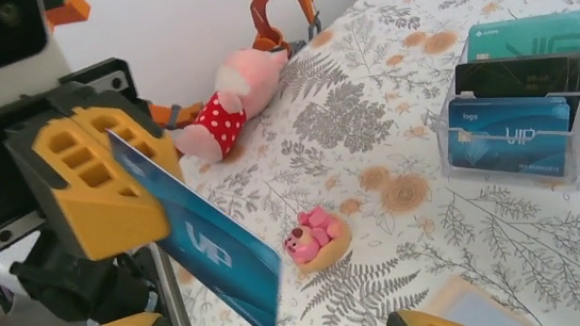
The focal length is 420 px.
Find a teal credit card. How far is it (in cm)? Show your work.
Position in the image: (562, 32)
Endpoints: (528, 17), (532, 56)
Size in the image = sqrt((532 - 528)^2 + (56 - 17)^2) = 39 px
Actual size: about 3.2 cm
Distance from the camera = focal length * actual size / size in the image = 420 * 3.2 / 39 = 34.5 cm
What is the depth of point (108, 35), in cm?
63.7
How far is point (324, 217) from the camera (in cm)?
38.9
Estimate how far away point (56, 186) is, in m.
0.152
